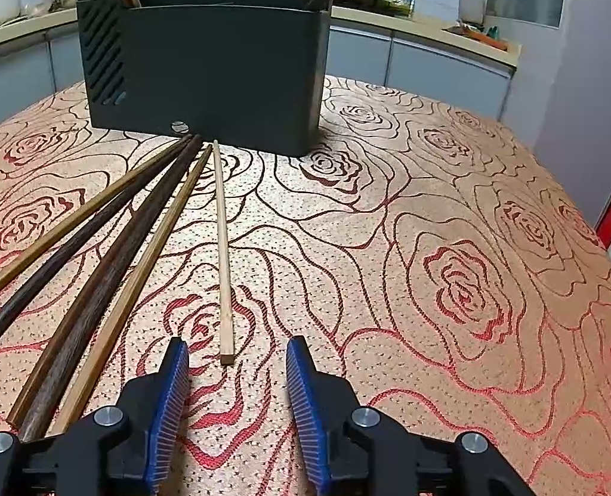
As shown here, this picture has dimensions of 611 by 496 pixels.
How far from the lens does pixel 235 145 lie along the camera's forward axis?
281 mm

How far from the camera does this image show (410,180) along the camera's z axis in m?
0.279

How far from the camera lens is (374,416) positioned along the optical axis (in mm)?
75

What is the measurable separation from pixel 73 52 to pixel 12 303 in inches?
37.00

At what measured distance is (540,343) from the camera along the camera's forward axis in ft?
0.547

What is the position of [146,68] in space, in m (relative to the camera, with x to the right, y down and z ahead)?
(-0.121, -0.146, 0.249)

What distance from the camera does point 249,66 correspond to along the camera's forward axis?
0.779ft

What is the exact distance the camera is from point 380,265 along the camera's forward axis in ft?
0.635

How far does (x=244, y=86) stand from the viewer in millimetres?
248

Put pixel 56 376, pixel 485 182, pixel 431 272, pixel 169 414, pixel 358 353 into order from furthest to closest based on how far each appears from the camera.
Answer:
pixel 485 182
pixel 431 272
pixel 358 353
pixel 56 376
pixel 169 414

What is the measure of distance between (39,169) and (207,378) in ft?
0.737

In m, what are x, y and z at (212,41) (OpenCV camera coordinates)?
(-0.060, -0.149, 0.228)

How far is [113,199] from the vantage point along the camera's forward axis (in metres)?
0.205

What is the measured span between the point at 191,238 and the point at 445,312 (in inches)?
5.40

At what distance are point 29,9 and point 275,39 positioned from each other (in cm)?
121.3

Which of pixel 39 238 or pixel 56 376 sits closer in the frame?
pixel 56 376

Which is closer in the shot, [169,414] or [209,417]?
[169,414]

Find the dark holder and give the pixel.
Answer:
[211,77]
